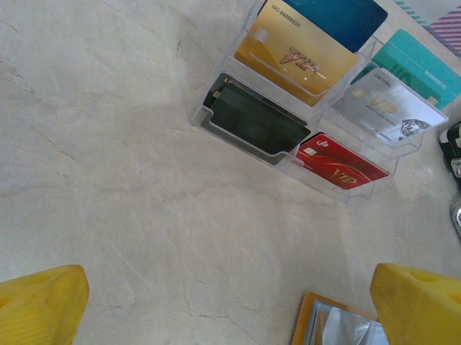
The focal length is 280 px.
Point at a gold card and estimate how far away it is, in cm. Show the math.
Location: (285, 48)
Edges: (253, 25), (339, 80)
Apparent size = √((339 - 253)² + (80 - 25)²) = 102 px
Real size ≈ 8.5 cm
Distance = focal length · real size / apparent size = 280 · 8.5 / 102 = 23.3 cm
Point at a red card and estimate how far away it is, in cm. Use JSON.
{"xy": [325, 157], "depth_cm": 27.3}
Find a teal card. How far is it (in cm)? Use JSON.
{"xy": [404, 57], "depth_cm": 23.2}
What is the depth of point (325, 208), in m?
0.304
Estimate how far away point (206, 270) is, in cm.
24.6
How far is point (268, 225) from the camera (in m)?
0.275
